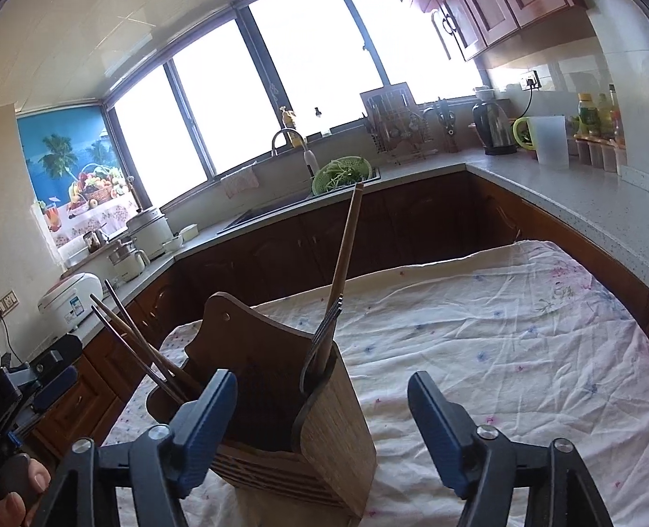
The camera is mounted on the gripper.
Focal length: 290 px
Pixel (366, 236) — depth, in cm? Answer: I'd estimate 120.4 centimeters.
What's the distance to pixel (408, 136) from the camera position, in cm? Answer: About 133.4 centimeters from the camera.
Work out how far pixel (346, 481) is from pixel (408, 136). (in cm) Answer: 147.9 centimeters
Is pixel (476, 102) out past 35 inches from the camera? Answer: Yes
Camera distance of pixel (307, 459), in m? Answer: Depth: 0.123 meters.
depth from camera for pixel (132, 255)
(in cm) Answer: The camera is 132.0 centimeters from pixel (132, 255).
